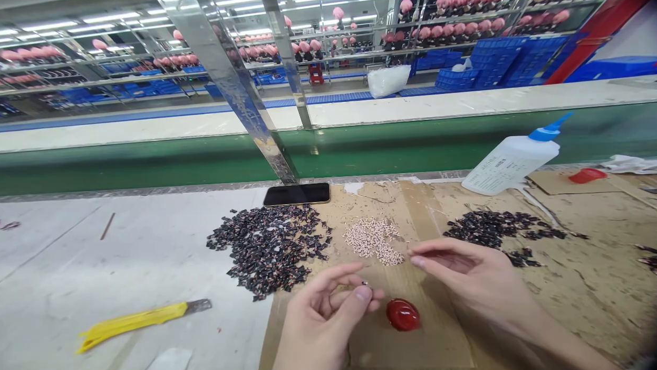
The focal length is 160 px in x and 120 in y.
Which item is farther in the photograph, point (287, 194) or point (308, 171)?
point (308, 171)

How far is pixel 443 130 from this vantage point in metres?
0.588

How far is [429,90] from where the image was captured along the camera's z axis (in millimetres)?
3046

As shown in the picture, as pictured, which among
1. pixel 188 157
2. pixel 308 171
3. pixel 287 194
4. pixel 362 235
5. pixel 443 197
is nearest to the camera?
pixel 362 235

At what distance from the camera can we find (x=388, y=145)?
552mm

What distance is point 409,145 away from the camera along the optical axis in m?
0.537

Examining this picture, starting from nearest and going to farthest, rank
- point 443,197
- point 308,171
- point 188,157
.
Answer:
point 443,197 < point 308,171 < point 188,157

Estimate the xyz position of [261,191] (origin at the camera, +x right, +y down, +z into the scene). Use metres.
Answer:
(-0.178, 0.021, 0.442)

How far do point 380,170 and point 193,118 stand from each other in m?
1.189

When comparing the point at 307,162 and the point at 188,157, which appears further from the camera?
the point at 188,157

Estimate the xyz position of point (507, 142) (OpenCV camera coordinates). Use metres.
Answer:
(0.309, -0.097, 0.269)

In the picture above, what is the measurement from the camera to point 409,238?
0.298 metres

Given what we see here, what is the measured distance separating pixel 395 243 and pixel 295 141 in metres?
0.559

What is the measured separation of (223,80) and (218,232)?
35.5 centimetres

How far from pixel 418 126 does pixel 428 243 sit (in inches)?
24.92

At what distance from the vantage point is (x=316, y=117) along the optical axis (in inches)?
31.89

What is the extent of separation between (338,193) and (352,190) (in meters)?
0.034

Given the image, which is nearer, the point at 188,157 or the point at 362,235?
the point at 362,235

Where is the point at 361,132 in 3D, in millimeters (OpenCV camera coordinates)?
(132, -273, 644)

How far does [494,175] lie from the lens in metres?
0.305

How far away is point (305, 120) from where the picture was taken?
69.2 centimetres

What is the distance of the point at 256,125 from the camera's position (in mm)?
283

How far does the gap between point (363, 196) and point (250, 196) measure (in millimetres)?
290
